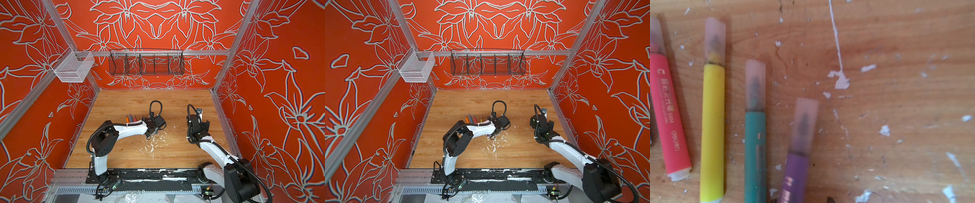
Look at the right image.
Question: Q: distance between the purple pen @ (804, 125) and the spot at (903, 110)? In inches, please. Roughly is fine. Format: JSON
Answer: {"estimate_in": 3}

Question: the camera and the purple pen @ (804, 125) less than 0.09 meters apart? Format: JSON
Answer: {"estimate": false}

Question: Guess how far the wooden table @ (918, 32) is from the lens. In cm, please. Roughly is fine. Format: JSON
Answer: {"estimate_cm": 13}

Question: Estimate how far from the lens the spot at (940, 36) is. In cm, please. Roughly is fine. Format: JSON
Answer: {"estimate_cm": 13}

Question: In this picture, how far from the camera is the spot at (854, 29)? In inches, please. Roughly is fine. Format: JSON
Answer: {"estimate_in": 5}

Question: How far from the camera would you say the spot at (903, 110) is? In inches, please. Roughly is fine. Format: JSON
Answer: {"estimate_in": 5}

